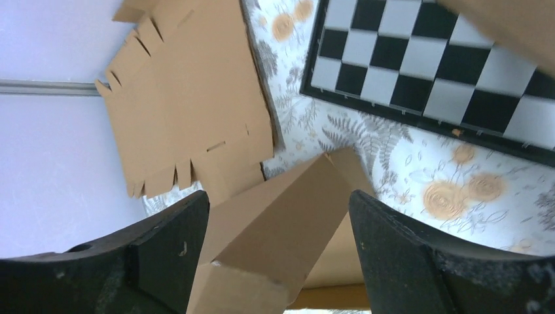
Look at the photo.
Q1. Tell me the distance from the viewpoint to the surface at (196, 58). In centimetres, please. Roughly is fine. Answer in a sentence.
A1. The surface at (196, 58) is at a depth of 53 centimetres.

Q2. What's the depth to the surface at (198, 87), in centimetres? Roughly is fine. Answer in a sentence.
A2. Measured from the camera, the surface at (198, 87) is 54 centimetres away.

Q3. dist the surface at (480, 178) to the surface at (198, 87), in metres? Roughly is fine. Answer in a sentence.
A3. From the surface at (480, 178) to the surface at (198, 87) it is 0.47 metres.

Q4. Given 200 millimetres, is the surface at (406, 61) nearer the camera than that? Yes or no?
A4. no

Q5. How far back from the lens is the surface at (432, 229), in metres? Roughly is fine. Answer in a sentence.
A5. The surface at (432, 229) is at a depth of 0.09 metres.

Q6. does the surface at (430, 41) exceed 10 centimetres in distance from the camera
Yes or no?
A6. yes

